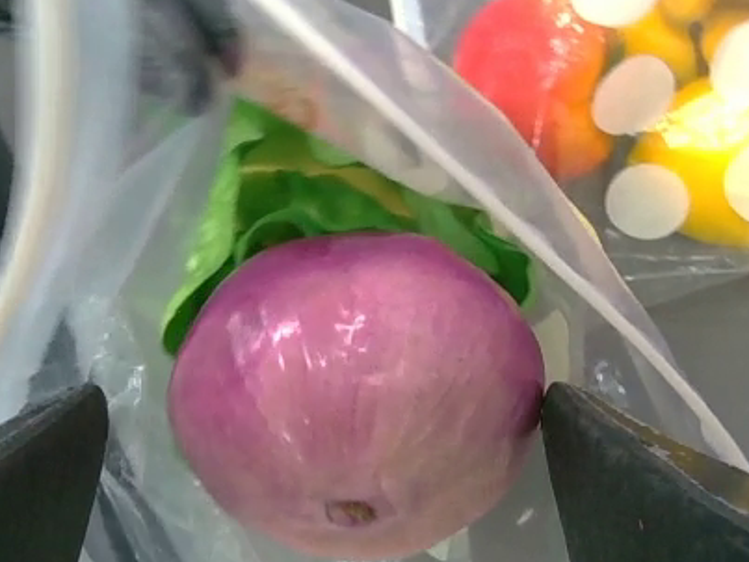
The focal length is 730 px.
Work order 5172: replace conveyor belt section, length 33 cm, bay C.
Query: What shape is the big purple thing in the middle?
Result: It is rounded, like a slightly flattened ball.
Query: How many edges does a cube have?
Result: Twelve edges
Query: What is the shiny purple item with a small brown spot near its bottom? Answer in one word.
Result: Onion
Query: Relative to my fingertips, how far to the side is the purple onion @ (352, 380) in meters?
Result: 0.005 right
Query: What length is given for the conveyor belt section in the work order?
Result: The work order gives a length of 33 cm.
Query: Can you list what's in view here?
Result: A purple onion, green leaves, clear plastic bags, red and yellow produce, dark gripper fingers
